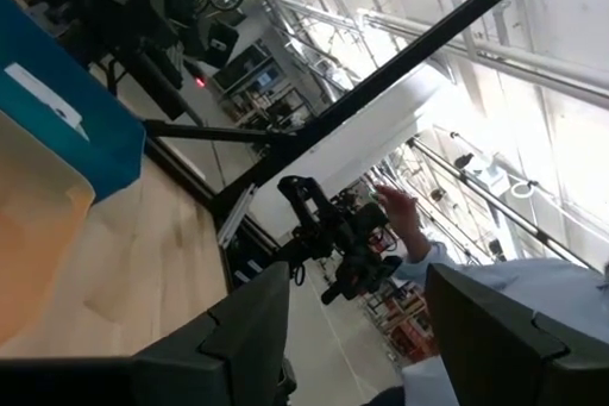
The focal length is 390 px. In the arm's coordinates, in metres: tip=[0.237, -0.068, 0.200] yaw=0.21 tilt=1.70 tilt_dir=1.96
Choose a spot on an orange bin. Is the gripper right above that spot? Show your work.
Orange bin: pixel (2, 250)
Spot straight below the gripper: below the image
Gap right in the image ≈ -0.107 m
Gap up in the image ≈ 0.126 m
Image right, in the arm's axes = (cos(yaw), sin(yaw)) = (cos(0.21), sin(0.21)) = (0.978, 0.208)
Image up, in the arm's axes = (-sin(yaw), cos(yaw)) = (-0.208, 0.978)
Move = gap right × image right + gap up × image up = -0.107 × (0.978, 0.208) + 0.126 × (-0.208, 0.978) = (-0.131, 0.101) m
Goal = tip + move = (0.237, -0.068) + (-0.131, 0.101) = (0.106, 0.033) m
Length of the move = √((-0.131)² + 0.101²) = 0.165 m
Lined up (within 0.02 m)? 0.165 ≥ 0.02, so no
